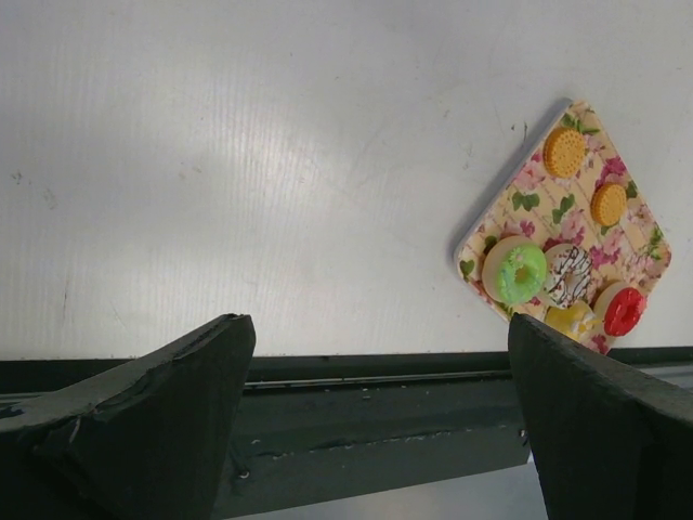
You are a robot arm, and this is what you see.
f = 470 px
- sensor-to-surface at x=167, y=230 distance: 342 mm
- camera-to-surface at x=182, y=245 distance: 349 mm
- closer to viewer the surface at x=301, y=63 vs the surface at x=563, y=321: the surface at x=301, y=63
- less depth (the surface at x=95, y=122 vs the surface at x=433, y=70): the surface at x=95, y=122
- the surface at x=67, y=351 range from camera: 341 mm
- 3D distance between the surface at x=95, y=122 and the surface at x=433, y=70: 253 mm
